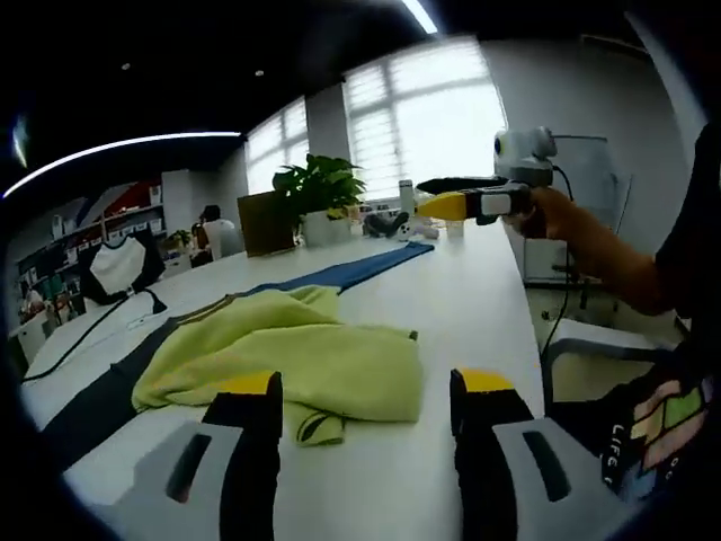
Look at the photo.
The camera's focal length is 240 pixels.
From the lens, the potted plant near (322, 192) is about 83.4 cm away.
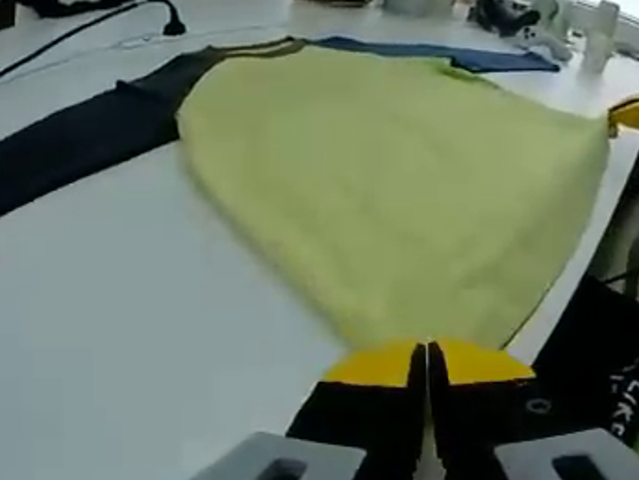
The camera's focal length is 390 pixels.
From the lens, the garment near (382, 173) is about 23.6 cm away.
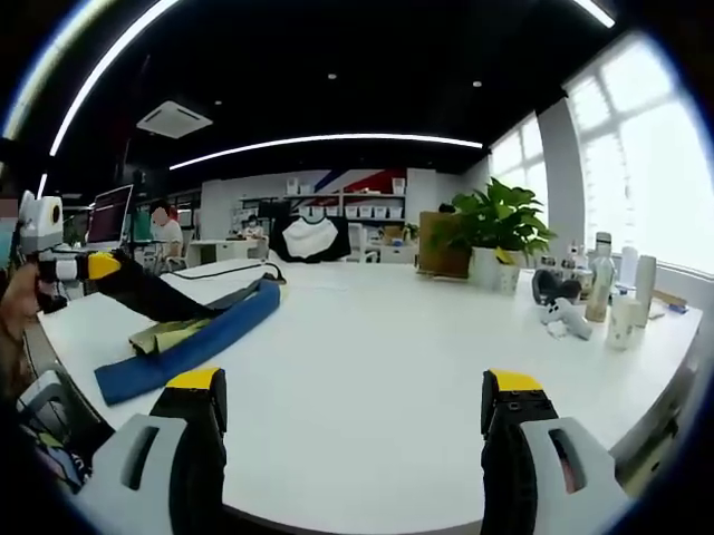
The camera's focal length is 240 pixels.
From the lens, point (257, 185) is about 563.4 cm away.
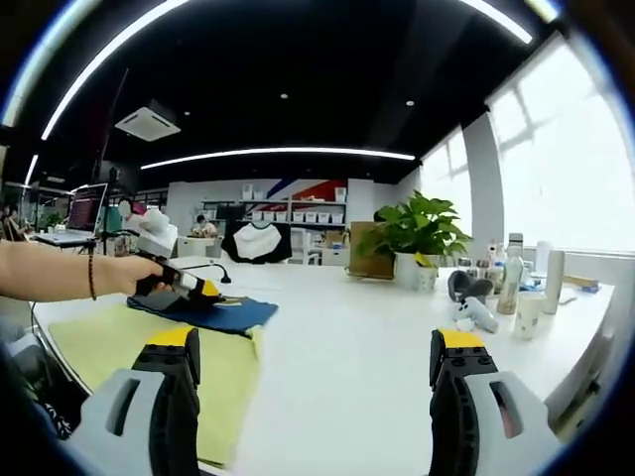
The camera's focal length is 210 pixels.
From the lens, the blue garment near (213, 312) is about 37.6 cm away.
